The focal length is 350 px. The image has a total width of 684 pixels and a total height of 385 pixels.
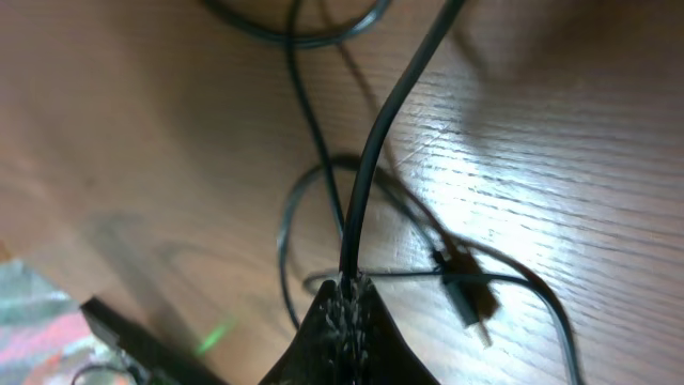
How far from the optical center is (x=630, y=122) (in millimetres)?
96

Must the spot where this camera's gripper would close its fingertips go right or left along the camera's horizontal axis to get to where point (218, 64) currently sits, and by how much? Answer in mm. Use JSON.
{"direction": "left", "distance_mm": 58}

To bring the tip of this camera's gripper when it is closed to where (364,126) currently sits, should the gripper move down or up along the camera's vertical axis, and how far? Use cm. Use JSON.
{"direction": "up", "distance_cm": 6.1}

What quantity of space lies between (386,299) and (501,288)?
0.191ft

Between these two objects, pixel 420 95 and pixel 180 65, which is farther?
pixel 180 65

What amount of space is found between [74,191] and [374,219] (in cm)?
33.6

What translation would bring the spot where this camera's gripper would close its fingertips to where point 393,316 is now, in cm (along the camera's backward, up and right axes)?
(-8.4, -3.0, 2.9)

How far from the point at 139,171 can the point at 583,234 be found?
27.0 cm

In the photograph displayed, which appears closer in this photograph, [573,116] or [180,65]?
[573,116]

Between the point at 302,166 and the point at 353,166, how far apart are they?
1.11 inches

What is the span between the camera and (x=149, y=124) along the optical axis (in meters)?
0.222

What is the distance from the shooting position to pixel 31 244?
54.3 centimetres

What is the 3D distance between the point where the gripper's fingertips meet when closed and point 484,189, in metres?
0.071

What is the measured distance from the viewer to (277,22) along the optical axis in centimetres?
14.2

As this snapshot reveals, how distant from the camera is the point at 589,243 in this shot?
0.377 feet

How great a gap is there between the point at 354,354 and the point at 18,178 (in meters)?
0.539

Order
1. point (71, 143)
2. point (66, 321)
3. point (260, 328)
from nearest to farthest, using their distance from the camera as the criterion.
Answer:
point (260, 328) < point (71, 143) < point (66, 321)

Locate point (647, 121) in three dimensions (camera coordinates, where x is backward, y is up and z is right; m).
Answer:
(-0.094, 0.019, 0.085)

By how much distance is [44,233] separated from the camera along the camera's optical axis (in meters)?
0.471

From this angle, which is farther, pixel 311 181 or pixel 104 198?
pixel 104 198

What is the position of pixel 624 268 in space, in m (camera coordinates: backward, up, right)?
(-0.113, -0.026, 0.094)

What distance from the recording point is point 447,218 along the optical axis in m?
0.139

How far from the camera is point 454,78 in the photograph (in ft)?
0.379

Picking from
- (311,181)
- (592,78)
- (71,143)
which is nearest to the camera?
(592,78)

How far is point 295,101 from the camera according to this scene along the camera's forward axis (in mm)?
154

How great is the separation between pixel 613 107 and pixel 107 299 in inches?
21.50

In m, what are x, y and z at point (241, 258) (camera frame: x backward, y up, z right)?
(-0.232, -0.045, -0.066)
